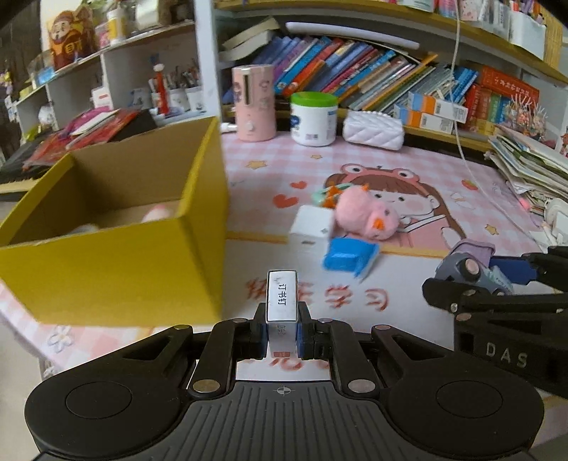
Depth of the surface at (287, 152) minus depth of the surface at (286, 368)? Answer: 11.2 inches
Depth of the surface at (464, 218) minus depth of the surface at (89, 389)? Answer: 11.2 inches
Depth of the surface at (117, 179) minus depth of the surface at (440, 295)? Answer: 7.1 inches
Would the surface at (226, 107) be more than 54 inches from the camera in this shot? Answer: no
Estimate the real-world distance between the surface at (287, 152) and the surface at (286, 368). Answer: 15.5 inches
